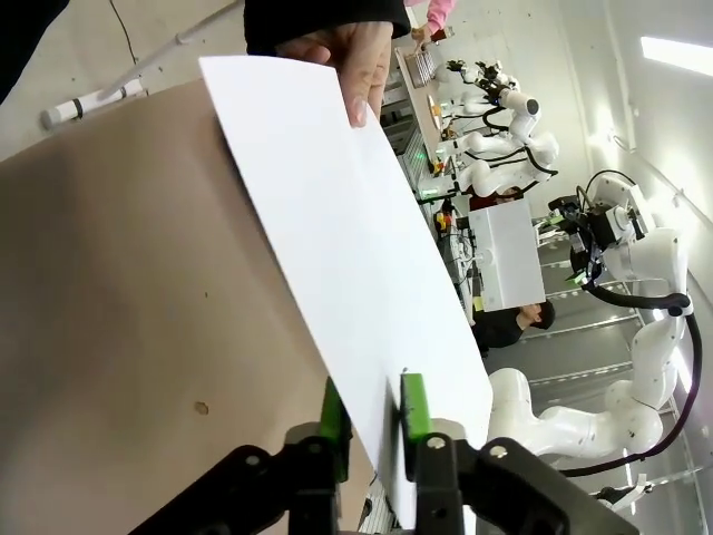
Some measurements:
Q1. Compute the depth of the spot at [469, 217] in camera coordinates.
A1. 2.35 m.

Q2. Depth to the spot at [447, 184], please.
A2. 2.10 m.

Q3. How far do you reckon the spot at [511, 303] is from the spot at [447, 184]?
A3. 0.79 m.

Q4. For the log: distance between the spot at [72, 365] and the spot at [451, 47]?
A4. 5.45 m.

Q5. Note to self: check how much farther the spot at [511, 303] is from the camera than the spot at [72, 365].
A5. 2.02 m.

